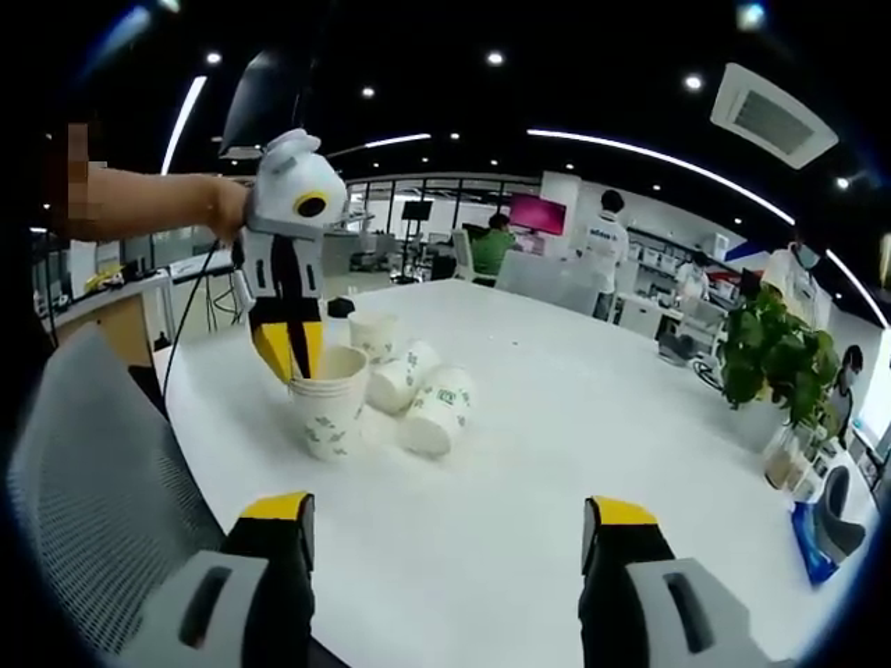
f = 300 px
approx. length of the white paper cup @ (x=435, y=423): 9.7 centimeters
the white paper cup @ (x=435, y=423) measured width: 5.3 centimeters
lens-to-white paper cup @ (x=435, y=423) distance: 26.2 centimeters
